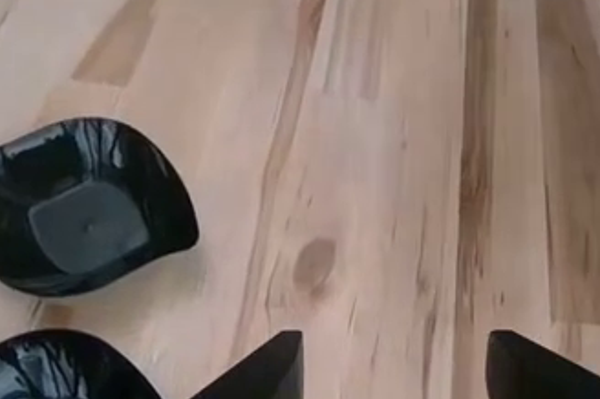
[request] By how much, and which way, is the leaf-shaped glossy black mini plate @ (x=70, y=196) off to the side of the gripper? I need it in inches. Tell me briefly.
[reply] About 6 inches to the left.
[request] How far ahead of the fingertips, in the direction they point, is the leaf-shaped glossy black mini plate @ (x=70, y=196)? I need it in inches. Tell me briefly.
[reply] Looks like 7 inches.
